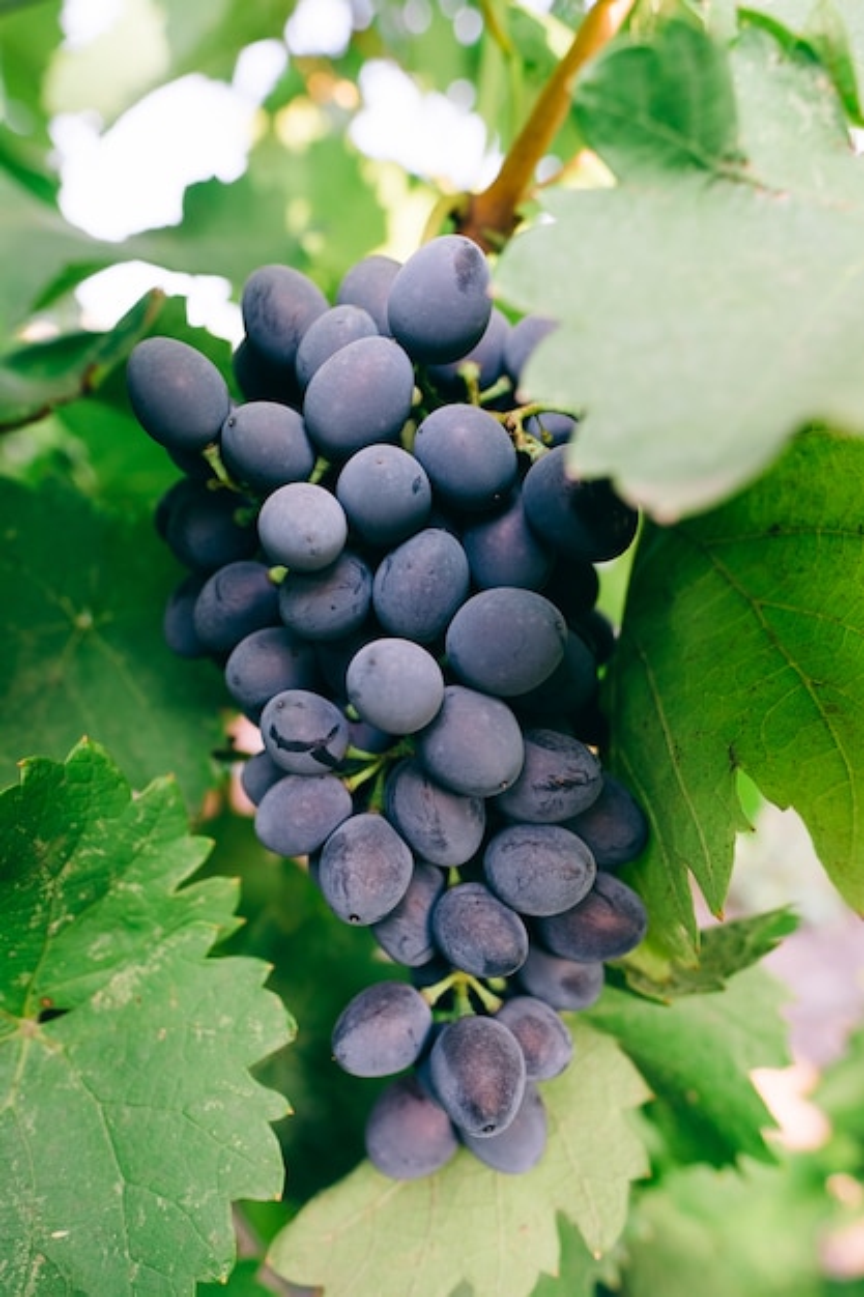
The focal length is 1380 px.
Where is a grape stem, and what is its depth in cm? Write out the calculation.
Location: (463, 993)
Opposite edges: (425, 987), (502, 1001)
Span in the image = √((502 - 425)² + (1001 - 987)²) = 78 px
True span ≈ 1.6 cm
Distance = focal length × true span / span in the image = 1380 × 1.6 / 78 = 28.3 cm
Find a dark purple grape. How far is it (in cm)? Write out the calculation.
Location: (440, 299)
Opposite edges: (423, 361), (458, 235)
Span in the image = √((458 - 423)² + (361 - 235)²) = 131 px
True span ≈ 2.5 cm
Distance = focal length × true span / span in the image = 1380 × 2.5 / 131 = 26.3 cm
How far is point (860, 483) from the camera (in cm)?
26.0
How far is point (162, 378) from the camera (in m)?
0.270
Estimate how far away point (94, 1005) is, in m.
0.298
